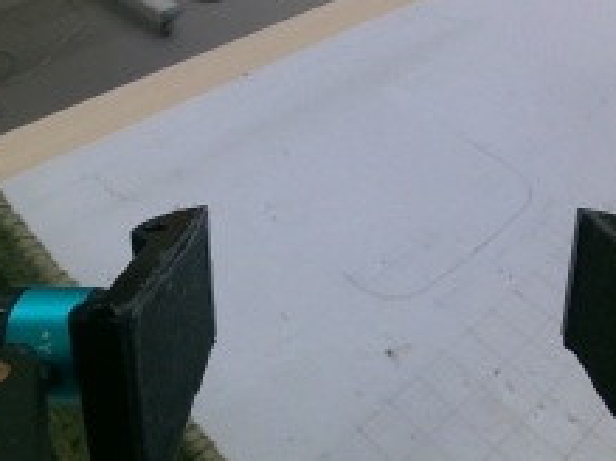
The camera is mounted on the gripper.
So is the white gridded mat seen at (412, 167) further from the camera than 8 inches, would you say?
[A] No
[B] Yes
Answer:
B
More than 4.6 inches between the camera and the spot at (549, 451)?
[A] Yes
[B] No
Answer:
A
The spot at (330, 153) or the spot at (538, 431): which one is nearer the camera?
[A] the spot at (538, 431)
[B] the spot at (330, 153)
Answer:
A
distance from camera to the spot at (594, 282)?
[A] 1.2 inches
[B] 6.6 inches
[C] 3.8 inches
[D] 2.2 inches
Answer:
C
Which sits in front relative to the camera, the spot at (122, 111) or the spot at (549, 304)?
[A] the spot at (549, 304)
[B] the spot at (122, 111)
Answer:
A
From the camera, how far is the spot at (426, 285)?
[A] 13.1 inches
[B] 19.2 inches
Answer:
A
